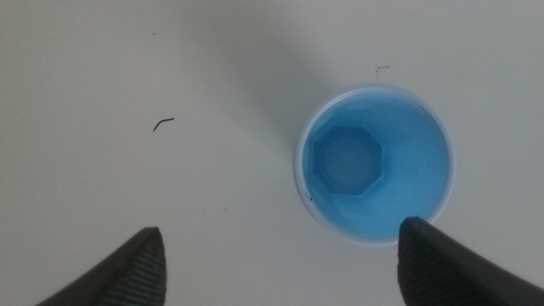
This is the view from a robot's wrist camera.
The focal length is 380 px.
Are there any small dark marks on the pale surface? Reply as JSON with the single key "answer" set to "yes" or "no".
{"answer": "yes"}
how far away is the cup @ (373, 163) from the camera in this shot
24.7 centimeters
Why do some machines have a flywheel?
A flywheel stores rotational energy and helps keep the machine turning at a steady speed.
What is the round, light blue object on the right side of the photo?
It is a light blue cup, seen from above.
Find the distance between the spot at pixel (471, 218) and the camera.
25.1 centimeters
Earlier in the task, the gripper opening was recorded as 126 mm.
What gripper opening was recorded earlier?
126 mm
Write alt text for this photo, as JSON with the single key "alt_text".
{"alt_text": "A light blue cup seen from above on a pale surface, with two dark, blurry gripper fingers at the bottom edge."}
